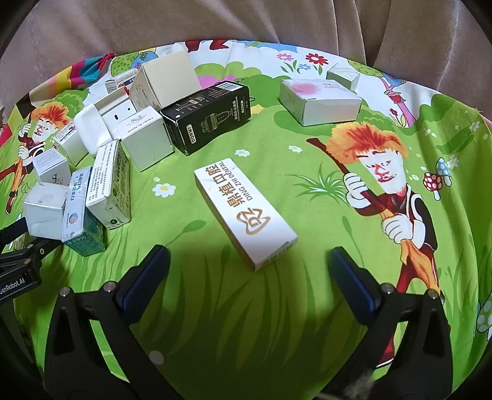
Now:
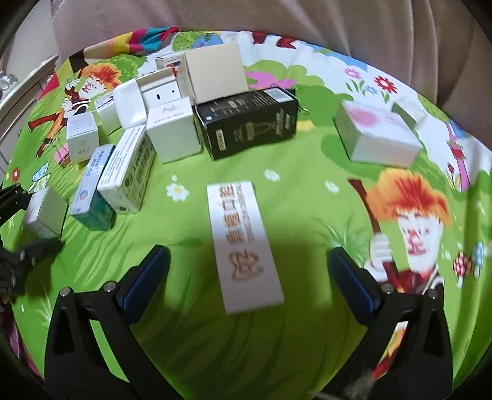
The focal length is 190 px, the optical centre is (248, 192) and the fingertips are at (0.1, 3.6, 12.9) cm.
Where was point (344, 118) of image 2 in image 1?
[288, 94]
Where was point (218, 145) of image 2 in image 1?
[189, 139]
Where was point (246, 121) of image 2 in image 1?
[210, 113]
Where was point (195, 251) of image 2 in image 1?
[200, 232]
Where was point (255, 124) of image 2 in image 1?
[217, 114]
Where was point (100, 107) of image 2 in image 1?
[62, 139]
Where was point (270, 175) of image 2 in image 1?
[241, 153]
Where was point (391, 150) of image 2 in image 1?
[336, 109]
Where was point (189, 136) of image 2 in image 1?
[161, 139]
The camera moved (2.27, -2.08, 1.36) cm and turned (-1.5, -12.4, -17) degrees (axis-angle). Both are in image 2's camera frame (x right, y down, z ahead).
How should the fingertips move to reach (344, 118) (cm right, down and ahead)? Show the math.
In image 1: (288, 94)
Lens distortion: too large to triangulate
Estimated depth ≈ 16.6 cm
Right of the camera ≈ 9.9 cm
Down from the camera ≈ -7.6 cm
Offset = (right, down, depth) − fingertips = (9.9, -7.6, 16.6) − (0.1, 3.6, 12.9) = (9.8, -11.2, 3.7) cm
Is that point where the fingertips would close? no
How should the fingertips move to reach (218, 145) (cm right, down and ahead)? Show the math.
In image 1: (189, 139)
Lens distortion: small
Corrected for the turn = (189, 139) rotated by (1.5, 12.4, 17) degrees = (249, 127)
Disparity in x = 249 − 218 = 31 px
Pixels from centre = 249 − 248 = 1 px
Depth = (focal length × move right − pixels from centre × move ahead) / disparity = (190 × 2.27 − 1 × 1.36) / 31 = (431.3 − 1.36) / 31 = 429.94 / 31 = 13.9 cm
Right of the camera = (x − centre x) × depth / focal length = (218 − 248) × 13.9 / 190 = -2.2 cm
Down from the camera = (y − centre y) × depth / focal length = (145 − 192) × 13.9 / 190 = -3.4 cm
Offset = (right, down, depth) − fingertips = (-2.2, -3.4, 13.9) − (0.1, 3.6, 12.9) = (-2.3, -7.0, 1.0) cm
Is that point where the fingertips would close? no
